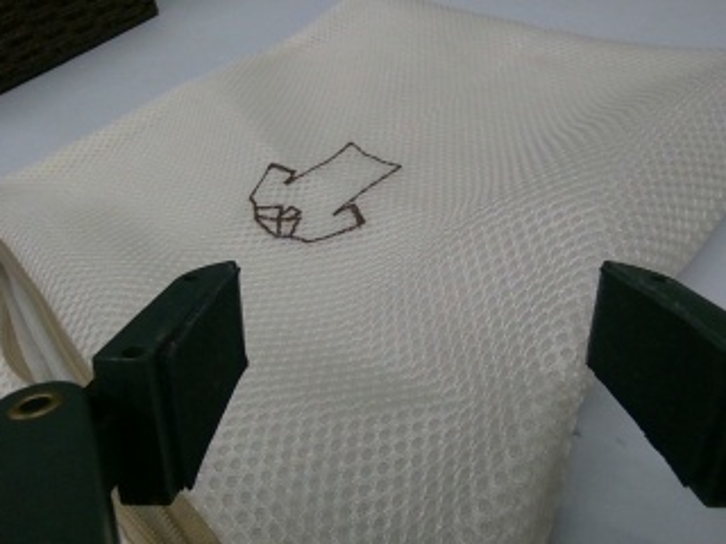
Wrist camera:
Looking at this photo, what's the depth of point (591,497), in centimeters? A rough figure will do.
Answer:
~12 cm.
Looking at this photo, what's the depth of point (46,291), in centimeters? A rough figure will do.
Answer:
~18 cm.
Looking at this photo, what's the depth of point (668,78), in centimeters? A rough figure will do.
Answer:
~23 cm.
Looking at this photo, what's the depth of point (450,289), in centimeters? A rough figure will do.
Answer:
~15 cm.
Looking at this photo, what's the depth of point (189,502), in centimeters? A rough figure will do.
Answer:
~11 cm.
